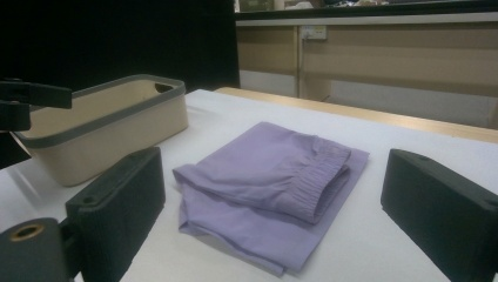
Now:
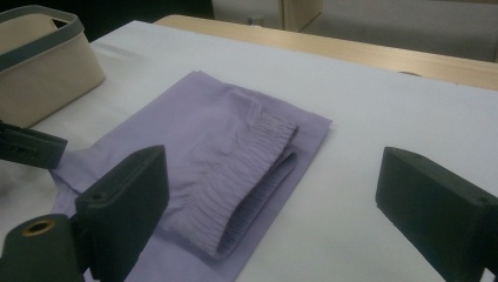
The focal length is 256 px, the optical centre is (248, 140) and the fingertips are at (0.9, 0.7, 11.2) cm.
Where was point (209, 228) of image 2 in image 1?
[308, 200]
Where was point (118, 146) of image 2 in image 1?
[219, 163]
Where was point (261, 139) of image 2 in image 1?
[327, 158]
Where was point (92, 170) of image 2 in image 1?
[207, 175]
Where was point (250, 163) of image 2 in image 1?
[324, 169]
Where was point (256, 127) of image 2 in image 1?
[321, 152]
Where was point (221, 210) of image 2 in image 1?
[315, 189]
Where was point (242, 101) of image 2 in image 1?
[306, 138]
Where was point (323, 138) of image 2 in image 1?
[365, 163]
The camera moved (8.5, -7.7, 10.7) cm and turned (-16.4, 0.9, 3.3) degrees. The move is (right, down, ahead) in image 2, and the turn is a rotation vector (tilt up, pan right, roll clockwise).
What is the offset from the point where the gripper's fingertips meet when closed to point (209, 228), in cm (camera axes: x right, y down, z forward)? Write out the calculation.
Match in image 1: (308, 200)
Lens distortion: small
Without the rotation = (308, 200) rotated by (16.4, -0.9, -3.3) degrees = (304, 122)
Disparity in y = 122 − 228 = -106 px
Pixels from centre = 122 − 140 = -18 px
Depth = (focal length × move down − pixels from centre × move ahead) / disparity = (256 × (-7.7) − (-18) × 10.7) / (-106) = (-1971.2 − (-192.6)) / (-106) = -1778.6 / (-106) = 16.8 cm
Right of the camera = (x − centre x) × depth / focal length = (209 − 248) × 16.8 / 256 = -2.6 cm
Down from the camera = (y − centre y) × depth / focal length = (228 − 140) × 16.8 / 256 = 5.8 cm
From the fingertips = (right, down, depth) − fingertips = (-2.6, 5.8, 16.8) − (0.9, 0.7, 11.2) = (-3.5, 5.1, 5.6) cm
Between the fingers? no
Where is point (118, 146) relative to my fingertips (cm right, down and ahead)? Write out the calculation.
Match in image 1: (219, 163)
Lens distortion: small
Without the rotation = (219, 163) rotated by (16.4, -0.9, -3.3) degrees = (214, 91)
Disparity in x = 214 − 118 = 96 px
Pixels from centre = 214 − 248 = -34 px
Depth = (focal length × move right − pixels from centre × move ahead) / disparity = (256 × 8.5 − (-34) × 10.7) / 96 = (2176 − (-363.8)) / 96 = 2539.8 / 96 = 26.5 cm
Right of the camera = (x − centre x) × depth / focal length = (118 − 248) × 26.5 / 256 = -13.5 cm
Down from the camera = (y − centre y) × depth / focal length = (146 − 140) × 26.5 / 256 = 0.6 cm
From the fingertips = (right, down, depth) − fingertips = (-13.5, 0.6, 26.5) − (0.9, 0.7, 11.2) = (-14.4, -0.1, 15.3) cm
Between the fingers? no
